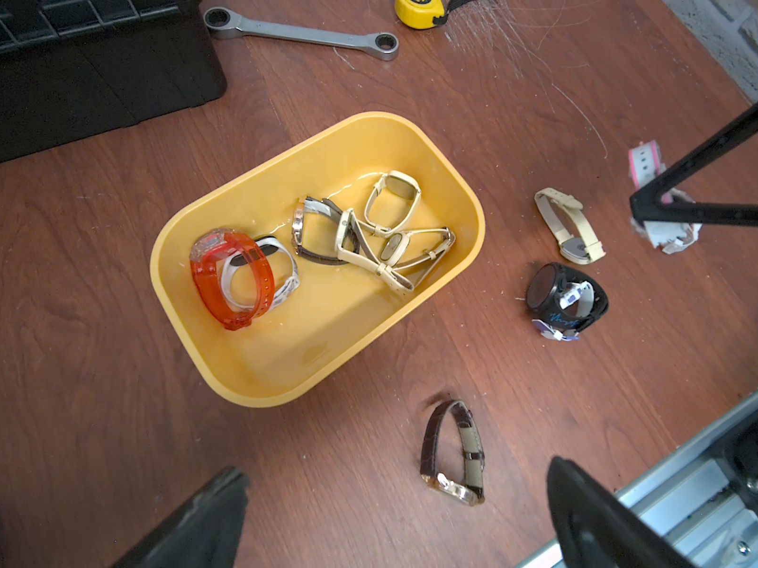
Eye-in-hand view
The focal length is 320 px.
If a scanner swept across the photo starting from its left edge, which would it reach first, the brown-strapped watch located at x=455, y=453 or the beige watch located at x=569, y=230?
The brown-strapped watch
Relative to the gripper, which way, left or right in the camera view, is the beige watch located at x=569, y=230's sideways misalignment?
Right
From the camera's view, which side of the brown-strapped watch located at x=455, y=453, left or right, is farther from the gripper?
Right
